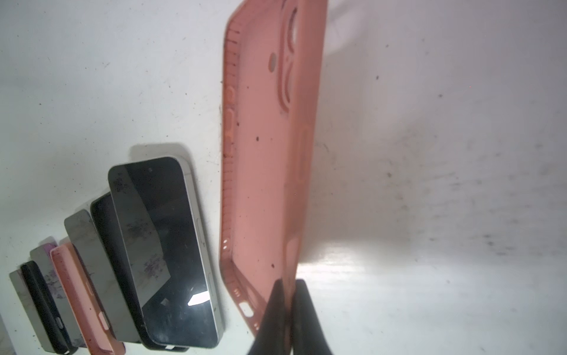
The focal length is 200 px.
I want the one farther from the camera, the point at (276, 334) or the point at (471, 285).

Between the point at (276, 334) and the point at (471, 285), the greater distance from the camera belongs to the point at (471, 285).

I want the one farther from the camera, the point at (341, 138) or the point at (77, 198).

Between the point at (341, 138) and the point at (77, 198), the greater distance from the camera belongs to the point at (77, 198).

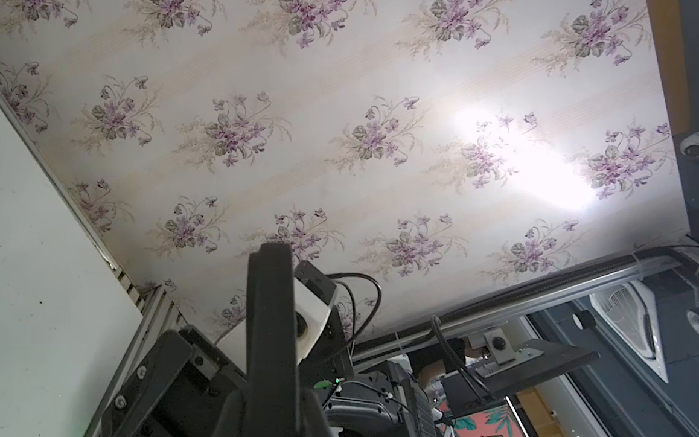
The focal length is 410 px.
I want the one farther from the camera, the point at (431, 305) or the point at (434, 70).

Between the point at (431, 305) and the point at (434, 70), the greater distance from the camera belongs to the point at (431, 305).

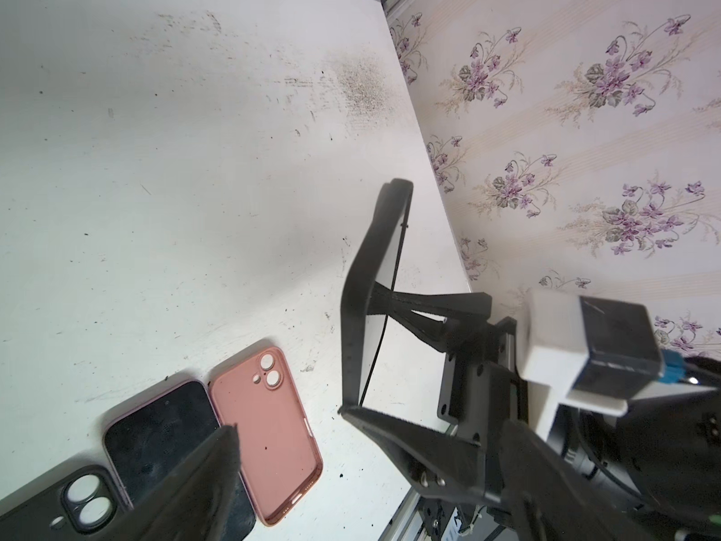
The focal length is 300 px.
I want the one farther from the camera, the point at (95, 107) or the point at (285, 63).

Between the point at (95, 107) and the point at (285, 63), the greater distance from the camera belongs to the point at (285, 63).

